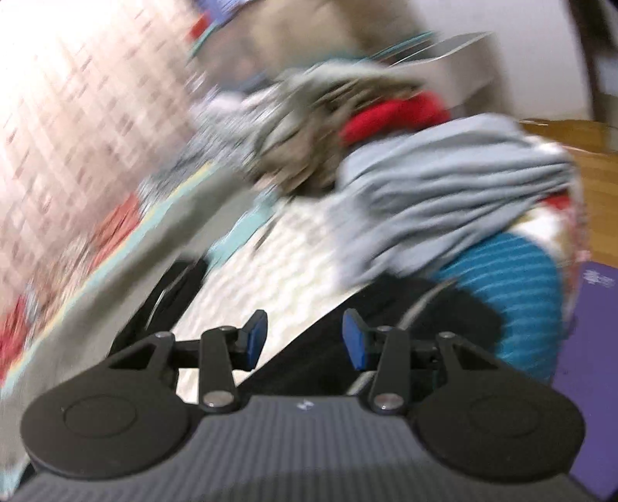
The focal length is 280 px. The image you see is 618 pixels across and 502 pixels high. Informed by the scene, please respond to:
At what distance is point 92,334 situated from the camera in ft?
1.75

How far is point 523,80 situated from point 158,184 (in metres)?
1.30

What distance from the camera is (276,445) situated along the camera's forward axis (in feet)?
0.14

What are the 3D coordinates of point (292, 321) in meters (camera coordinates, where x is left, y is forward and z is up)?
(0.010, 0.285, -0.072)

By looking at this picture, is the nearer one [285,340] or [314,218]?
[285,340]

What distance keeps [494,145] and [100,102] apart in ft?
4.71

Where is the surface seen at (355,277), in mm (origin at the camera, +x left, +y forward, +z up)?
(-48, 265, -26)

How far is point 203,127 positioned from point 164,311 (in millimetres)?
835

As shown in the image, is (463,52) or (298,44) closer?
(463,52)

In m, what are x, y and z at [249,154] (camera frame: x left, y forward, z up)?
(0.133, 0.681, 0.236)

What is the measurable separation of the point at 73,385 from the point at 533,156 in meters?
0.35

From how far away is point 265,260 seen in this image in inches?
15.55

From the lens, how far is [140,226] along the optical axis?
644 mm

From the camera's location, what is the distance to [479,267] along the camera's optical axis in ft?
0.66

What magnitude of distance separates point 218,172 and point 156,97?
84.9cm

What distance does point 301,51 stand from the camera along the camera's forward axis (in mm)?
565

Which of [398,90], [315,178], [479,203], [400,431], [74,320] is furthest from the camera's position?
[74,320]

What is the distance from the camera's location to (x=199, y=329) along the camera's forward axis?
0.36 metres

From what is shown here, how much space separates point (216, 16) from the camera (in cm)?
63.3

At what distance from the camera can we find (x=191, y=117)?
1.24 meters

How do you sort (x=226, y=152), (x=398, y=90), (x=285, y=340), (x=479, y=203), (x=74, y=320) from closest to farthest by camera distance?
1. (x=479, y=203)
2. (x=285, y=340)
3. (x=398, y=90)
4. (x=74, y=320)
5. (x=226, y=152)

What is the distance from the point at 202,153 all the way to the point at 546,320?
3.379ft

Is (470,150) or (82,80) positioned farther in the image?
(82,80)
